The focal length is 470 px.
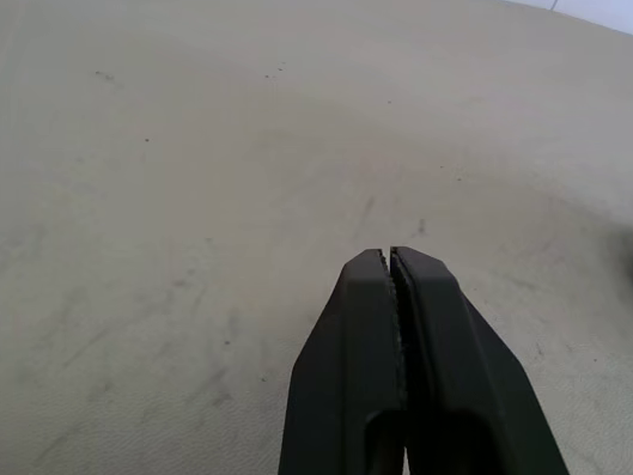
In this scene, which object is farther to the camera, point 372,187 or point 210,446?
point 372,187

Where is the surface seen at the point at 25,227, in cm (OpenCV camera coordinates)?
(-8.1, -0.3, 13.1)

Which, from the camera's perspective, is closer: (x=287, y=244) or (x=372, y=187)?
(x=287, y=244)

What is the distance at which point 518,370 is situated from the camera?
0.213 feet

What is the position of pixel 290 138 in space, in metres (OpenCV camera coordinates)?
(-0.011, -0.042, 0.198)

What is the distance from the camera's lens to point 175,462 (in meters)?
0.10

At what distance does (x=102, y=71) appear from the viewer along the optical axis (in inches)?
8.02

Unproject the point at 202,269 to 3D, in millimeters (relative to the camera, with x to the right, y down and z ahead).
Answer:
(-32, 9, 134)

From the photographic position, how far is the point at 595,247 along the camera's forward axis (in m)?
0.19

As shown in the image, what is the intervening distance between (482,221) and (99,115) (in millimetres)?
155

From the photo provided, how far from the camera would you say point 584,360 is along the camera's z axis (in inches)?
5.51

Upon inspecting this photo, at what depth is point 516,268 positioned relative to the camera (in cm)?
16.8

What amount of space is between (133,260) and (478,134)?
19.1cm

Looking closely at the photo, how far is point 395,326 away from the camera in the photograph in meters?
0.07

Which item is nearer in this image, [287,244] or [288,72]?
[287,244]

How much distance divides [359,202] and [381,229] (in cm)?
1.5

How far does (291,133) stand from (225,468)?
0.14 m

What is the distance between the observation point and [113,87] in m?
0.20

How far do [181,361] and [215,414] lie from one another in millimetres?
16

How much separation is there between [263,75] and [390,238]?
12.5 centimetres

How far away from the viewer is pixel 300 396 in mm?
63

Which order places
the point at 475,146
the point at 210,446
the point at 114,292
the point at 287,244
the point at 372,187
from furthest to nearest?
1. the point at 475,146
2. the point at 372,187
3. the point at 287,244
4. the point at 114,292
5. the point at 210,446

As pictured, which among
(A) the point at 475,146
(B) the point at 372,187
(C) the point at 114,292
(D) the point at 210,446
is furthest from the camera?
(A) the point at 475,146
